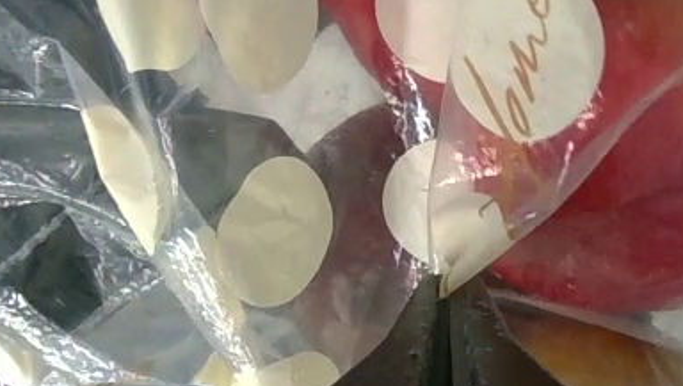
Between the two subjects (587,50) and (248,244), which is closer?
(587,50)

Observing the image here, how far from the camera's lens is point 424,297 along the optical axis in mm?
124

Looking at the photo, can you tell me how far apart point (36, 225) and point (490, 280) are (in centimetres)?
10.3

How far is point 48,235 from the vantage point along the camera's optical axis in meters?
0.18

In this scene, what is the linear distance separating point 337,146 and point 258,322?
1.53 inches

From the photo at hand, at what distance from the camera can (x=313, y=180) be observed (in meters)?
0.15

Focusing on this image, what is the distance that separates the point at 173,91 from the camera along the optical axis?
15.4 centimetres

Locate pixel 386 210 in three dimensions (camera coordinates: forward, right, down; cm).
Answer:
(15.3, 0.9, 0.4)

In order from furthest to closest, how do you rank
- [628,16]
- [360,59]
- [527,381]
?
[360,59], [628,16], [527,381]

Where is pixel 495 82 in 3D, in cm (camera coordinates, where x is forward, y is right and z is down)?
(12.8, 2.6, -1.9)

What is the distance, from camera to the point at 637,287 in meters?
0.13

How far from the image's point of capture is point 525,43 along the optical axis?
0.409 feet

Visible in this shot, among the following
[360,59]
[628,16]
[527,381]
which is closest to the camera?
[527,381]

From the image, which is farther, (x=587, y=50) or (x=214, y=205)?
(x=214, y=205)

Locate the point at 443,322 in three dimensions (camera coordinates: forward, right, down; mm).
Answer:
(114, 15, 19)

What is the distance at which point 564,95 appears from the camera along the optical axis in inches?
4.88

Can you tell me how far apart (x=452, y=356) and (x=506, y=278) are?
37mm

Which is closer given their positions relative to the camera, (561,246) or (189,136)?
(561,246)

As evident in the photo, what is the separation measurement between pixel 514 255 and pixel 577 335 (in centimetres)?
2.0

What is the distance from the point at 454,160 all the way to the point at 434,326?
35 millimetres

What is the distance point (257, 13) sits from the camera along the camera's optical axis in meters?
0.15

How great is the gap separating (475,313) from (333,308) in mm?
48

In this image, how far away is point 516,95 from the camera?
0.13 m
